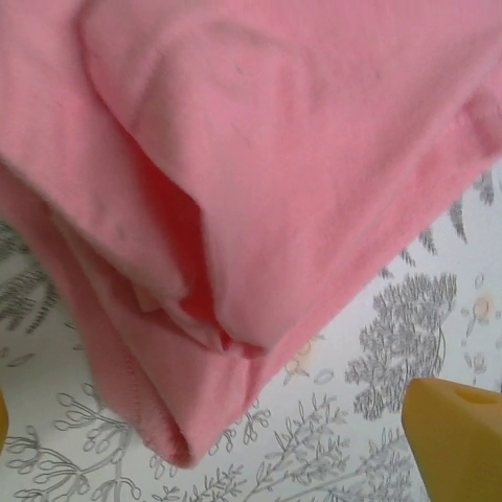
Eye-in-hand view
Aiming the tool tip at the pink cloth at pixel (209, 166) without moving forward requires 0 cm to the right and 5 cm up.
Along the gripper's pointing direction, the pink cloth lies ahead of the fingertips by 4 cm.
